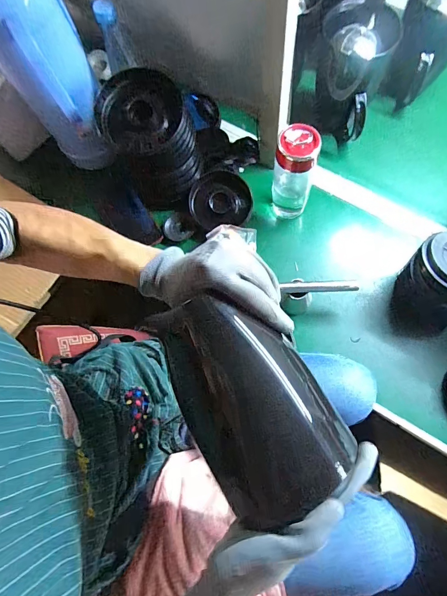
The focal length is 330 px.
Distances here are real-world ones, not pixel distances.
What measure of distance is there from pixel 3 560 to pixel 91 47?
919mm

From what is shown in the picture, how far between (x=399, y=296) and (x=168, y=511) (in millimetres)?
498

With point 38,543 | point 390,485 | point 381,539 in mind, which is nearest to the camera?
point 38,543

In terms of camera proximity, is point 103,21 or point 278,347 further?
point 103,21

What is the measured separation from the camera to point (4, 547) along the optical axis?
0.225 metres

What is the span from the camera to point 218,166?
66.8 centimetres

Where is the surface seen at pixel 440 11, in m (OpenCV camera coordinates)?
(0.390, -0.504, 0.586)

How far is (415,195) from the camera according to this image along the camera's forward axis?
765 mm

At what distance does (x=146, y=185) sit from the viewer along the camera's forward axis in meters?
0.683

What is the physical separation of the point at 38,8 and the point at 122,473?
63.5cm

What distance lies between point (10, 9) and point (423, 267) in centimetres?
69.0

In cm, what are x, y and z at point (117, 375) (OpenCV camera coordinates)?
(-14.8, 11.4, 48.0)

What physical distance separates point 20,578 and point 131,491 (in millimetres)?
207

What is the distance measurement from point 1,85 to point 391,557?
90.6cm

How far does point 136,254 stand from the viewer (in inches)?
14.09

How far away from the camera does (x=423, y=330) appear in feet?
1.801

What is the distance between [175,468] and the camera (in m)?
0.497

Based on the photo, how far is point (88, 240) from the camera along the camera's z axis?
368 mm

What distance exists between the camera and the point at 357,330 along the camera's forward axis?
1.885 ft

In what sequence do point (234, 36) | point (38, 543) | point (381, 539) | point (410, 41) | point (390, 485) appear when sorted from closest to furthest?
point (38, 543), point (381, 539), point (390, 485), point (410, 41), point (234, 36)

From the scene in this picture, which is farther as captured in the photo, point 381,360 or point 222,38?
point 222,38

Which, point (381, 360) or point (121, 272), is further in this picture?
point (381, 360)

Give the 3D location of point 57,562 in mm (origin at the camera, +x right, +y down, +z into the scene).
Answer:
(-131, 214, 265)
